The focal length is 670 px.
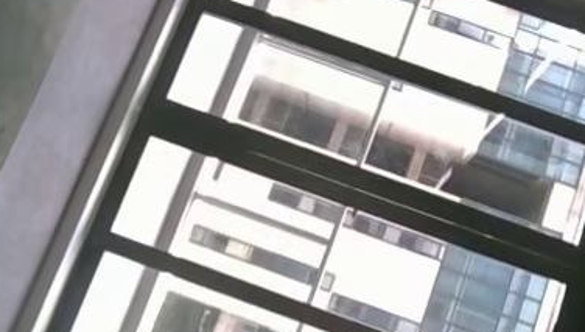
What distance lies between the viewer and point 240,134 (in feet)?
10.530

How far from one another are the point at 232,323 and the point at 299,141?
2.958 ft

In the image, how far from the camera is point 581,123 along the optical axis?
10.135ft

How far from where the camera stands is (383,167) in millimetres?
3121

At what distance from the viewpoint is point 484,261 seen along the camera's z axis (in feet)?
9.657

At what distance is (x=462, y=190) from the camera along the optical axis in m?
3.056

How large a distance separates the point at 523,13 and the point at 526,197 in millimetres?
906

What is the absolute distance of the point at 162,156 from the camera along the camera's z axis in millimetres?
3200

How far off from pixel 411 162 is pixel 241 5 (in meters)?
1.147

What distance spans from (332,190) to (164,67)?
1005 mm

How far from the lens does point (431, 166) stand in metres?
3.101

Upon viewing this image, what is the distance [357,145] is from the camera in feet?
10.373

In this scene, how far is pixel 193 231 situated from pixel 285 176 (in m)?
0.493

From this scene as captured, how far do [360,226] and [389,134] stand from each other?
1.512 feet

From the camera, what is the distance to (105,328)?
2999 millimetres

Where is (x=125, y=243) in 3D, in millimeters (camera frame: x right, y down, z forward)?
(-768, 364, 3093)

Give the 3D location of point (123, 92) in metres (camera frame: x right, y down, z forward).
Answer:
(-0.731, -0.310, 2.990)

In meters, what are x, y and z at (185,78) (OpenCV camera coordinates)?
(-0.511, -0.412, 3.324)
